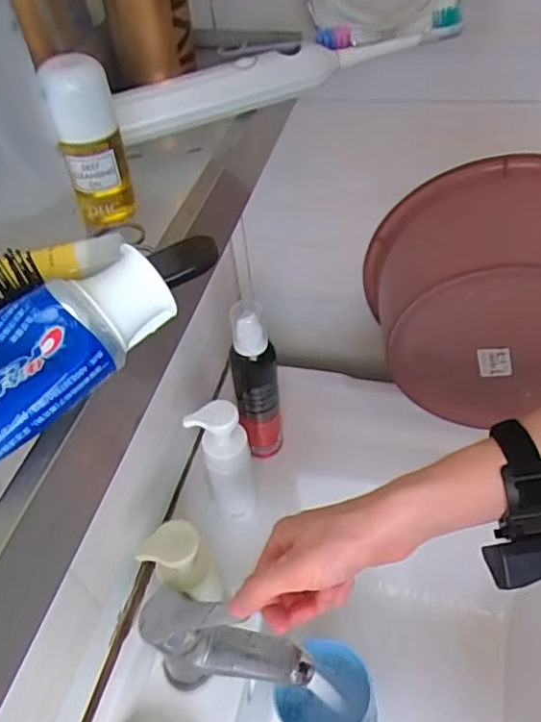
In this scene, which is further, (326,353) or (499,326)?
(326,353)

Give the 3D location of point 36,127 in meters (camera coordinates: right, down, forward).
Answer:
(-0.101, -0.101, 0.248)

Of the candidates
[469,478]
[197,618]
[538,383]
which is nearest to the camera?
[469,478]

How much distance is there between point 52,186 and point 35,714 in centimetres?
41.5

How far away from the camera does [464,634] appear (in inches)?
25.29

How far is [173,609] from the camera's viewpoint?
0.457 m

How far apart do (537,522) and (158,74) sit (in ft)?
1.265

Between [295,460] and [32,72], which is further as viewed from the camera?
[295,460]

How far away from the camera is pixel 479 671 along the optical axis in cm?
62.9

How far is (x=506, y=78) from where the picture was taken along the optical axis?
20.58 inches

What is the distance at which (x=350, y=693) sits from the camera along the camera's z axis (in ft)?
1.732

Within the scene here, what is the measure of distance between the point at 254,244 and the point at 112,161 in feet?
1.406

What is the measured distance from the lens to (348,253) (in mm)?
673

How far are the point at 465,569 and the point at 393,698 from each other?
160mm

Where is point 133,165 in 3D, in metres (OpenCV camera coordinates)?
(-0.082, -0.116, 0.341)

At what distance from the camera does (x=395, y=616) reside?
65.0 centimetres

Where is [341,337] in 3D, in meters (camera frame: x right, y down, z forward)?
(0.099, -0.032, 0.795)

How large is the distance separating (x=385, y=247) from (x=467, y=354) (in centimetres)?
15.7

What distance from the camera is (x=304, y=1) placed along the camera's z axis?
1.511ft

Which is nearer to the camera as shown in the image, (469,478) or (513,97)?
(469,478)

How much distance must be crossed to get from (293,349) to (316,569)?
0.473m

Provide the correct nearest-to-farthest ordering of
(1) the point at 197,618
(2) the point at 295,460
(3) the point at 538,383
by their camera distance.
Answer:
(1) the point at 197,618
(3) the point at 538,383
(2) the point at 295,460

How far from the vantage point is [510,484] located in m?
0.370
